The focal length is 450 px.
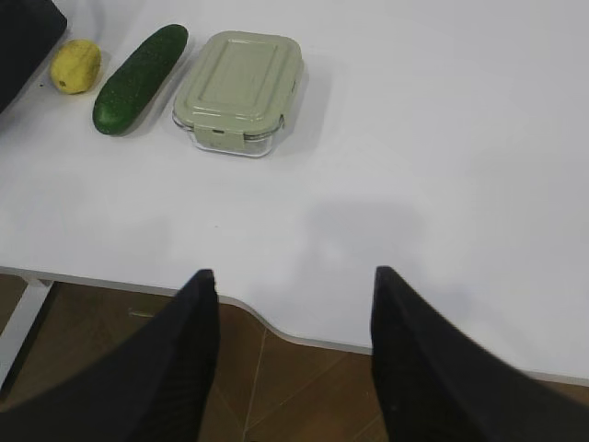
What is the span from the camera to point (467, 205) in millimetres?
400

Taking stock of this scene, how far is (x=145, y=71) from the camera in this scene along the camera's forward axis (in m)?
0.471

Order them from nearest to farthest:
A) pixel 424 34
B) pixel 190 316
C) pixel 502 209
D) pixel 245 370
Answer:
pixel 190 316
pixel 502 209
pixel 424 34
pixel 245 370

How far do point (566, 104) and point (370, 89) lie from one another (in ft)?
0.653

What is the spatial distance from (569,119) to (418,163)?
6.51 inches

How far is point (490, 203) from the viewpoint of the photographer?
400 mm

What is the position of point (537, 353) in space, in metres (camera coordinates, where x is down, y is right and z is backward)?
(0.107, 0.173, -0.327)

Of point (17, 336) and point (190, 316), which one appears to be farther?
point (17, 336)

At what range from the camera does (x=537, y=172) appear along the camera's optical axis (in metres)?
0.418

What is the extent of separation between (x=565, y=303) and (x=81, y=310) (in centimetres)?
107.7

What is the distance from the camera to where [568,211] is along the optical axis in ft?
1.292

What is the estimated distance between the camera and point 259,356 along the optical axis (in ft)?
3.422

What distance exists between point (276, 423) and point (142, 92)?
2.548 ft

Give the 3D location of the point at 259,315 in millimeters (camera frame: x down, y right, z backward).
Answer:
(87, -28, -351)

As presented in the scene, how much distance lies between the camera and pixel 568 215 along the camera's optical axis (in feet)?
1.284

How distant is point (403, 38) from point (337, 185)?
23.3cm

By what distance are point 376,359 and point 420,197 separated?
31.4cm

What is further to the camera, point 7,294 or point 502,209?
point 7,294

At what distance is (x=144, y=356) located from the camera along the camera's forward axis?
3.05 inches

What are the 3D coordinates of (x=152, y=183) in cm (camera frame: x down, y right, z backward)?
(-1.9, -13.6, -42.7)

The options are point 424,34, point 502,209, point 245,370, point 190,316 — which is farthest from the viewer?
point 245,370

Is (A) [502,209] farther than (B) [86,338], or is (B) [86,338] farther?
(B) [86,338]

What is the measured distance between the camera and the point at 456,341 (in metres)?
0.083
